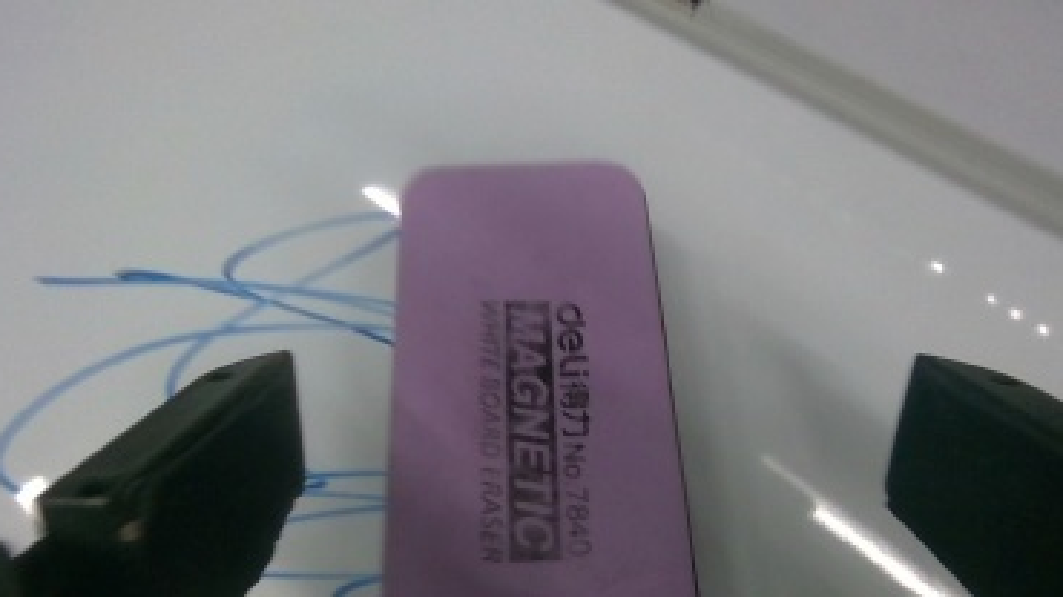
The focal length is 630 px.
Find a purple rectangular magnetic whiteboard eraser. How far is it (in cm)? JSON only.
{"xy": [541, 578], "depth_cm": 9.6}
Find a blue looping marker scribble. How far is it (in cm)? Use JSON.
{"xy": [323, 308], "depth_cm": 15.0}
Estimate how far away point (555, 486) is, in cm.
10.2
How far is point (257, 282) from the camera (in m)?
0.152
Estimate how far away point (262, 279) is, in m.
0.152
